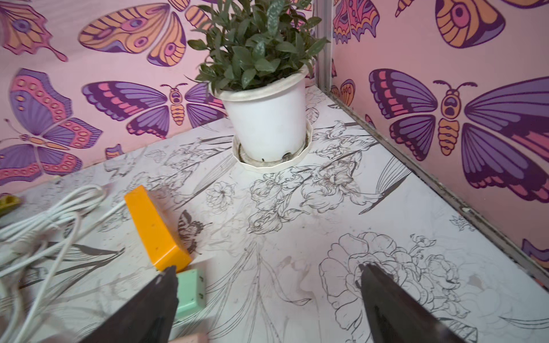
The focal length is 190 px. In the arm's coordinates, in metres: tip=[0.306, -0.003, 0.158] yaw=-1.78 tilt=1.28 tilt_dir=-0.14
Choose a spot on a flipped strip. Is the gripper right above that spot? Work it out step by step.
Flipped strip: at (155, 228)
Where the gripper would land: (300, 333)
Error right in the image ≈ -0.180 m
Error up in the image ≈ 0.101 m
Image right, in the arm's axes = (cos(yaw), sin(yaw)) = (cos(-1.78), sin(-1.78)) = (-0.208, -0.978)
Image up, in the arm's axes = (-sin(yaw), cos(yaw)) = (0.978, -0.208)
Move = error right × image right + error up × image up = -0.180 × (-0.208, -0.978) + 0.101 × (0.978, -0.208) = (0.136, 0.155) m
Target = tip + move = (0.306, -0.003) + (0.136, 0.155) = (0.442, 0.152) m
Distance to move = √(0.136² + 0.155²) = 0.206 m
Lined up (within 0.02 m)? 0.206 ≥ 0.02, so no
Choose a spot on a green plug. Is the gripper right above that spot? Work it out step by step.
Green plug: at (189, 286)
Where the gripper would land: (300, 333)
Error right in the image ≈ -0.121 m
Error up in the image ≈ 0.039 m
Image right, in the arm's axes = (cos(yaw), sin(yaw)) = (cos(-1.78), sin(-1.78)) = (-0.208, -0.978)
Image up, in the arm's axes = (-sin(yaw), cos(yaw)) = (0.978, -0.208)
Move = error right × image right + error up × image up = -0.121 × (-0.208, -0.978) + 0.039 × (0.978, -0.208) = (0.063, 0.110) m
Target = tip + move = (0.306, -0.003) + (0.063, 0.110) = (0.369, 0.107) m
Distance to move = √(0.063² + 0.110²) = 0.127 m
Lined up (within 0.02 m)? 0.127 ≥ 0.02, so no
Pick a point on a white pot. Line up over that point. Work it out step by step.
White pot: at (267, 125)
Where the gripper would land: (300, 333)
Error right in the image ≈ -0.019 m
Error up in the image ≈ 0.233 m
Image right, in the arm's axes = (cos(yaw), sin(yaw)) = (cos(-1.78), sin(-1.78)) = (-0.208, -0.978)
Image up, in the arm's axes = (-sin(yaw), cos(yaw)) = (0.978, -0.208)
Move = error right × image right + error up × image up = -0.019 × (-0.208, -0.978) + 0.233 × (0.978, -0.208) = (0.232, -0.030) m
Target = tip + move = (0.306, -0.003) + (0.232, -0.030) = (0.538, -0.033) m
Distance to move = √(0.232² + (-0.030)²) = 0.234 m
Lined up to begin with (within 0.02 m)? 0.234 ≥ 0.02, so no
